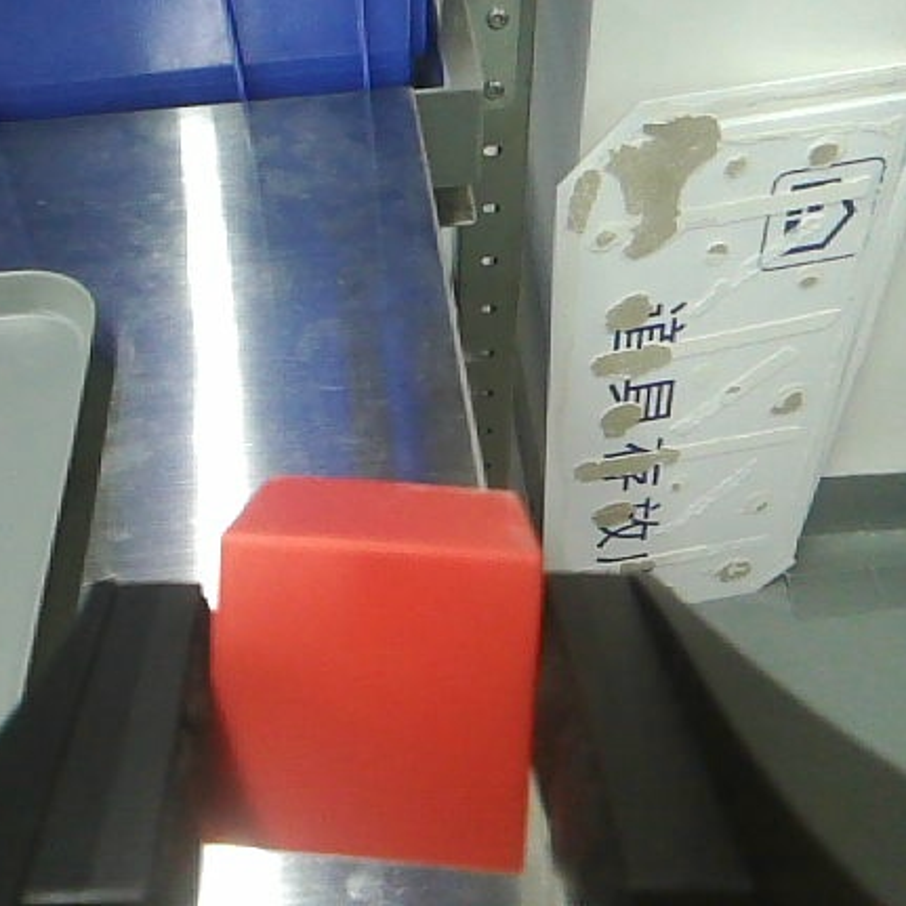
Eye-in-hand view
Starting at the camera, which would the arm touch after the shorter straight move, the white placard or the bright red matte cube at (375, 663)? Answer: The bright red matte cube.
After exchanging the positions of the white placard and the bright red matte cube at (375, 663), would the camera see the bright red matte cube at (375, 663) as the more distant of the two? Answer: Yes.
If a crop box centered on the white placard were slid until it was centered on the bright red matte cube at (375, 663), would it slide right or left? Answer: Left.
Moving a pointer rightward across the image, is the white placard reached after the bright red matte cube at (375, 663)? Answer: Yes.
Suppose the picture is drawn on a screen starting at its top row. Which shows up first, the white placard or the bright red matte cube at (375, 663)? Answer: The white placard.
